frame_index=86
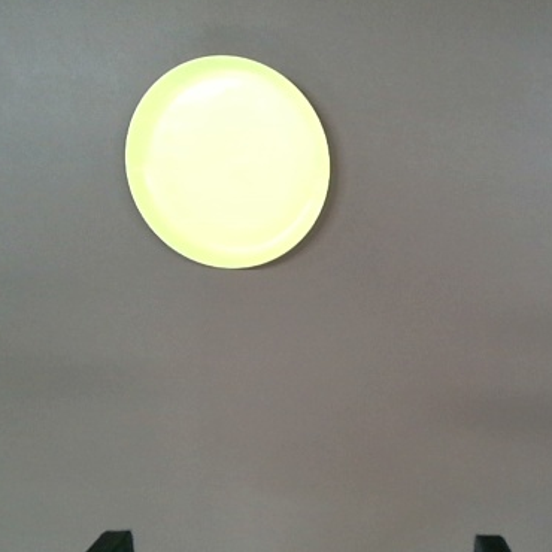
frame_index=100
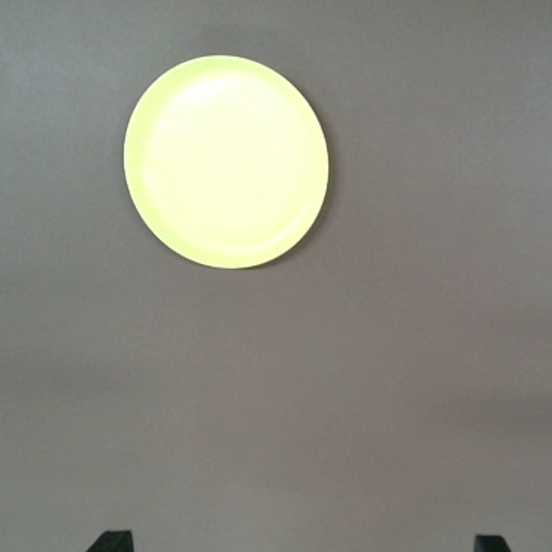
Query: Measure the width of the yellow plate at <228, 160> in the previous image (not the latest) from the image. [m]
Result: Approx. 0.186 m
